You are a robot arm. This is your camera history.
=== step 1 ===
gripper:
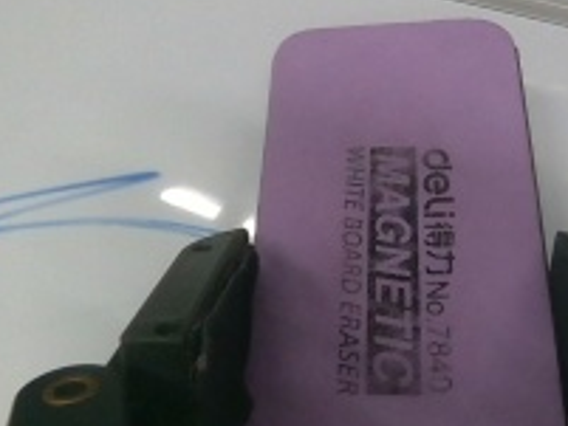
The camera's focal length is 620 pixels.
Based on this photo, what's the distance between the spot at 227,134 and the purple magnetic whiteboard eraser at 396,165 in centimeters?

7.2 centimeters

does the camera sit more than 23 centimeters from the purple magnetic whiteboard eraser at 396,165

nope

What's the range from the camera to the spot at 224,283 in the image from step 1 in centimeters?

8.3 centimeters

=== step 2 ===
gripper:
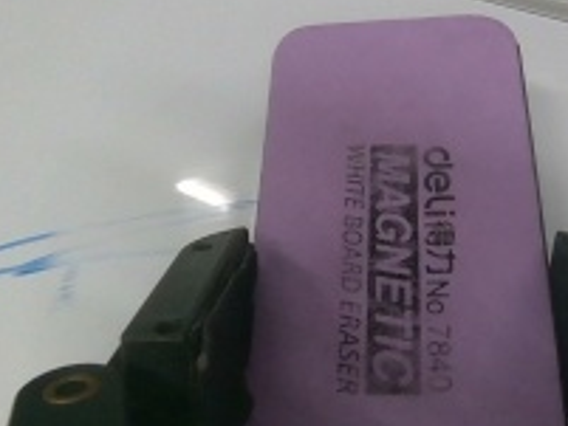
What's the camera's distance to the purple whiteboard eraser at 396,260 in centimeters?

8.8 centimeters

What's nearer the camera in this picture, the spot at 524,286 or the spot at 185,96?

the spot at 524,286

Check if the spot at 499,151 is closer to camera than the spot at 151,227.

yep

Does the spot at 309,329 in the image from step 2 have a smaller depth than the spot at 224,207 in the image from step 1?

yep

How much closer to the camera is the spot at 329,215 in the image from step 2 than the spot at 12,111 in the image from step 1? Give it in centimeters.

8.3 centimeters

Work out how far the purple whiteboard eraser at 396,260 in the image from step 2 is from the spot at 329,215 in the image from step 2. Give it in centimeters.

1.3 centimeters

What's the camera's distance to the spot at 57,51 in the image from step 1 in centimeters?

18.6 centimeters

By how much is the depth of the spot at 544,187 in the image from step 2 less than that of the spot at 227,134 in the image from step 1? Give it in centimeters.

2.5 centimeters

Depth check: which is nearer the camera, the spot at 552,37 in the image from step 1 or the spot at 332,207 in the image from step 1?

the spot at 332,207 in the image from step 1

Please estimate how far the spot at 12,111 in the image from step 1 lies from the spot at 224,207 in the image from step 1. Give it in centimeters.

7.2 centimeters

